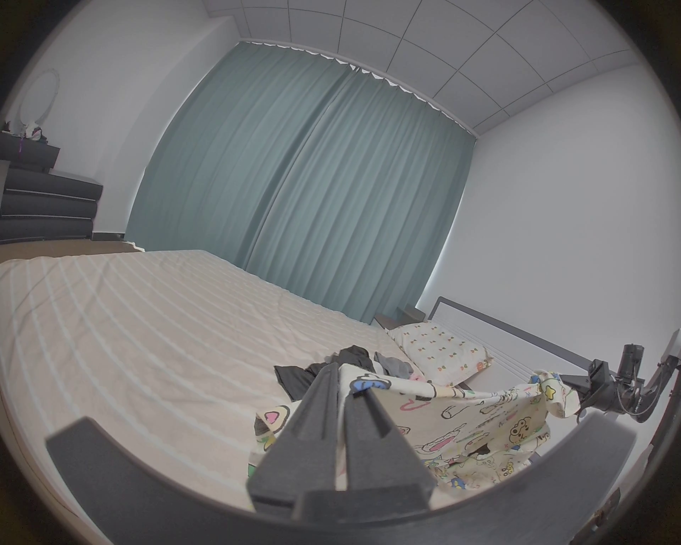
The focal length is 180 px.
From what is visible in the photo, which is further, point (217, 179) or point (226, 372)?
point (217, 179)

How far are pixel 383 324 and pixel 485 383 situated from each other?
1001 mm

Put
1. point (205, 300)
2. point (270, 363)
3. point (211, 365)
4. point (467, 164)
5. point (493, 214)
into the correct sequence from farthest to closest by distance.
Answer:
1. point (467, 164)
2. point (493, 214)
3. point (205, 300)
4. point (270, 363)
5. point (211, 365)

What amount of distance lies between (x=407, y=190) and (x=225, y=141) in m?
1.831

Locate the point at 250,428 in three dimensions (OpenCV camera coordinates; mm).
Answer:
(-174, 308, 270)

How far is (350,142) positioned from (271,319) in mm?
1655

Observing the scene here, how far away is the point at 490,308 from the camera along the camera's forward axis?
0.957 metres

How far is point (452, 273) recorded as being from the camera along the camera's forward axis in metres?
1.465

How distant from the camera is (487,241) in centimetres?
118.5

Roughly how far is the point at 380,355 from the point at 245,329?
1.776 feet

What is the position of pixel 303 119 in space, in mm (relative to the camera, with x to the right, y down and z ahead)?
(-339, -1456, 1419)

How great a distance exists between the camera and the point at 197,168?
4.476ft

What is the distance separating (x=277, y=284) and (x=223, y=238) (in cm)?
65.8

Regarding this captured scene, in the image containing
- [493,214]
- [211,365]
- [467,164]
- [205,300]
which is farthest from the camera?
[467,164]

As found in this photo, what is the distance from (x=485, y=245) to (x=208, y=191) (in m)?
2.440

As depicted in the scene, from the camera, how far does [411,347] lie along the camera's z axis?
106.7 centimetres

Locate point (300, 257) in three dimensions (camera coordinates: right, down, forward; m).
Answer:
(-0.341, -0.127, 1.593)

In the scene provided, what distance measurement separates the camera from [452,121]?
1583 millimetres

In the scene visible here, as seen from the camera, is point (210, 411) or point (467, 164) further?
point (467, 164)

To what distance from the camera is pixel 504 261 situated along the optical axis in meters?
0.977

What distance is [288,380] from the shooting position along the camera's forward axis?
17.51 inches

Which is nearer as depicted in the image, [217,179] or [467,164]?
[217,179]

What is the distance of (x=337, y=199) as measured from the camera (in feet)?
5.127
